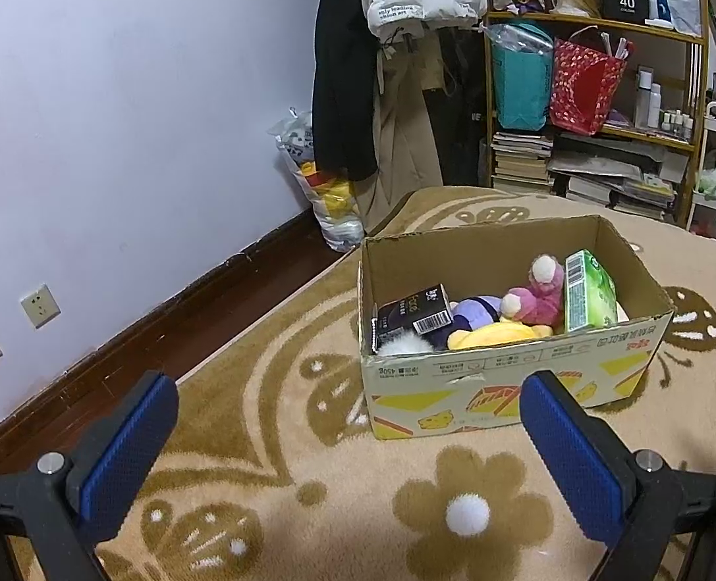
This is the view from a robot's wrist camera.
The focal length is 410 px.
[request] How far is pixel column 267, row 215 from where the picture was taken?
[reply] Around 1334 millimeters.
[request] Please determine whether pixel column 256, row 102 is closer to the camera than pixel column 79, row 402.
[reply] No.
[request] I need to know: is pixel column 286, row 234 nearer the camera than pixel column 541, row 141 is?
[reply] No.
[request] I want to know how far pixel column 595, row 198 is from the camera.
[reply] Around 1106 millimeters.
